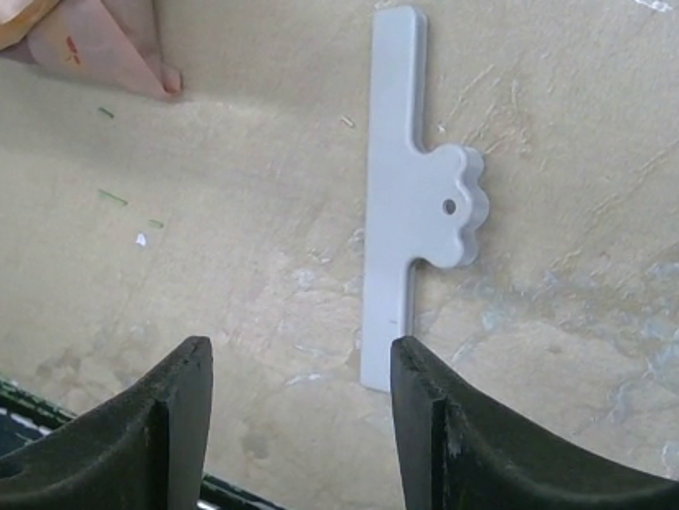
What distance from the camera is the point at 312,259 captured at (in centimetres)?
27.3

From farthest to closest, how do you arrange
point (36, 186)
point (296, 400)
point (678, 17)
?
1. point (36, 186)
2. point (296, 400)
3. point (678, 17)

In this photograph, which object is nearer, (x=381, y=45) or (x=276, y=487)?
(x=381, y=45)

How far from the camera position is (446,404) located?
10.1 cm

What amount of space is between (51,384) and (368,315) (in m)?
0.17

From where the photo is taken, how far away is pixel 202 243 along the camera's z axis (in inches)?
11.31

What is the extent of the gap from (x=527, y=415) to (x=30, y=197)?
0.25 meters

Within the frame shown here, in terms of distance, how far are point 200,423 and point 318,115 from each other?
0.551 feet

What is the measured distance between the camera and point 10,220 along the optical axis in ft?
1.04

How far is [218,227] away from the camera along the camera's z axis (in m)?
0.28

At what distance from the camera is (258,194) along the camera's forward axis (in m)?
0.28

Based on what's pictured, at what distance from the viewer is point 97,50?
26.6cm

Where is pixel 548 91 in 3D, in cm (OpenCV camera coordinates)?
(7.6, -6.0, 24.2)

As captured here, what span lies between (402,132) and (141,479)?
0.621 feet

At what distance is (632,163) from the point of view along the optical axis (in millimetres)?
235

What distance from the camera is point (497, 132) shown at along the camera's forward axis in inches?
9.75

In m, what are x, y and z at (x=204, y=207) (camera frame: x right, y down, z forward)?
(-0.061, -0.021, 0.286)

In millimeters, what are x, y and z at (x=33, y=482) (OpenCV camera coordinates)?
(-33, 24, 66)

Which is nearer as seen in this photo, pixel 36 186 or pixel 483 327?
pixel 483 327

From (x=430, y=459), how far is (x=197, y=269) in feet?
0.68

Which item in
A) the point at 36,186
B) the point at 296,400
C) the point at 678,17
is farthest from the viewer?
the point at 36,186

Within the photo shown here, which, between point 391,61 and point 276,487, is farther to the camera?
point 276,487

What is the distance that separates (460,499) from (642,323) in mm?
182
